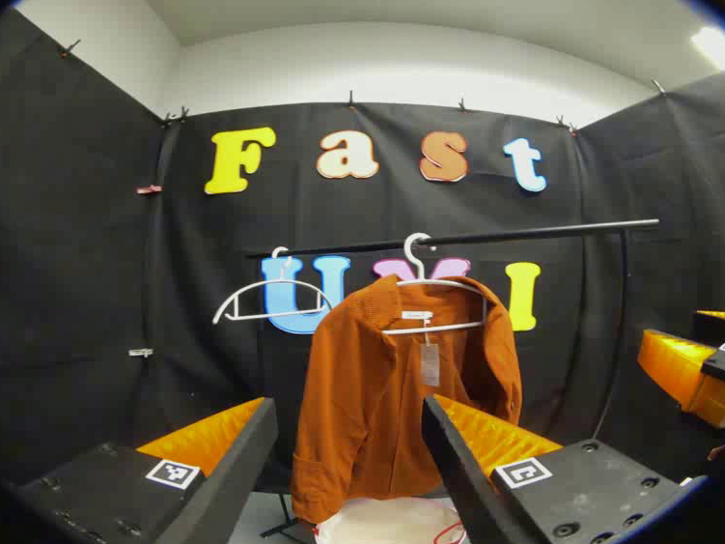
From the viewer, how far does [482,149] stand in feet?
3.840

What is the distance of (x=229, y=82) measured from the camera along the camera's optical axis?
1.331m

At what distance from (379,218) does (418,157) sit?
13.45 inches

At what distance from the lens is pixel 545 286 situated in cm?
109.5

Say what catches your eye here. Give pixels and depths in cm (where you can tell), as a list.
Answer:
- black rail (465,239): 50.9 cm
- white hanger (432,306)
- pink hamper (388,538)

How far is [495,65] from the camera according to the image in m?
1.280

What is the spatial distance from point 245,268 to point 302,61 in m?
1.358

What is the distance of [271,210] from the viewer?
3.635 feet

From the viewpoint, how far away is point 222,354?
1068mm

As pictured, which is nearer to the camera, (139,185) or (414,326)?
(414,326)

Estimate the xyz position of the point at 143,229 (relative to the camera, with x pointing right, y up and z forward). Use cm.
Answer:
(-87.5, 18.4, 99.8)

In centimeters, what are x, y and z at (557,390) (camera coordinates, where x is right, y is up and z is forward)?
(86.1, -60.0, 106.5)

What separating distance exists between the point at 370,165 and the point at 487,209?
20.03 inches

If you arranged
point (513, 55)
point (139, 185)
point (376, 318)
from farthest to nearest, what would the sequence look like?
point (513, 55), point (139, 185), point (376, 318)

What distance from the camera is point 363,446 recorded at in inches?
22.14

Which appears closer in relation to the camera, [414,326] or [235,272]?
[414,326]

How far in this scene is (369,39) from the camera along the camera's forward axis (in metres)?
1.336

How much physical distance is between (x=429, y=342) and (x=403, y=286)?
0.442ft
